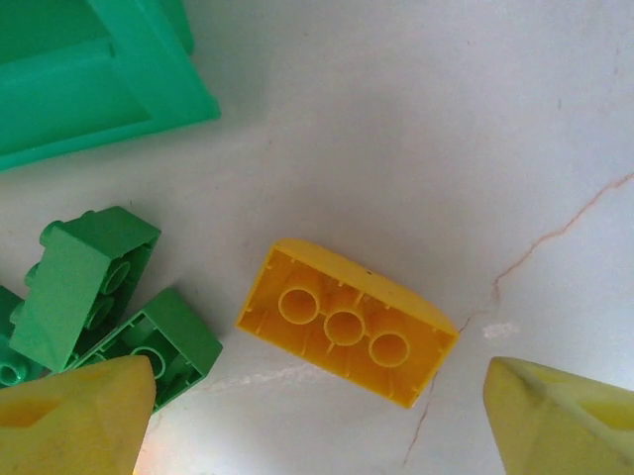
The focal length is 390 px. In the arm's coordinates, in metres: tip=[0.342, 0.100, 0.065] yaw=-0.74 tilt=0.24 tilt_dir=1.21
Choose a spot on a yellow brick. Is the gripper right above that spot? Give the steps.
Yellow brick: pixel (347, 321)
Where the gripper would land: (328, 324)
Error right in the picture ≈ 0.006 m
Error up in the picture ≈ -0.002 m
Picture right, in the arm's axes = (cos(yaw), sin(yaw)) = (cos(-0.74), sin(-0.74)) = (0.738, -0.674)
Picture up, in the arm's axes = (-sin(yaw), cos(yaw)) = (0.674, 0.738)
Move = error right × picture right + error up × picture up = 0.006 × (0.738, -0.674) + (-0.002) × (0.674, 0.738) = (0.003, -0.006) m
New position = tip + move = (0.342, 0.100) + (0.003, -0.006) = (0.345, 0.094) m
Distance to move = √(0.003² + (-0.006)²) = 0.007 m
Lined up (within 0.02 m)? 0.007 < 0.02, so yes
